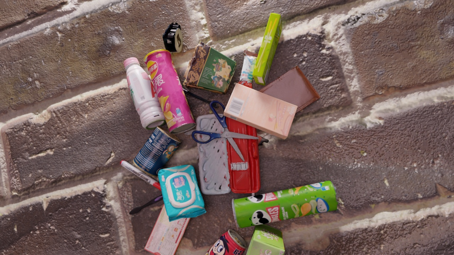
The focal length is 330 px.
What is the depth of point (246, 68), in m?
0.817
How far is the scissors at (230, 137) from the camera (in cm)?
83.3
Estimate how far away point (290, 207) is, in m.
0.716
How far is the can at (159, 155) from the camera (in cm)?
83.2
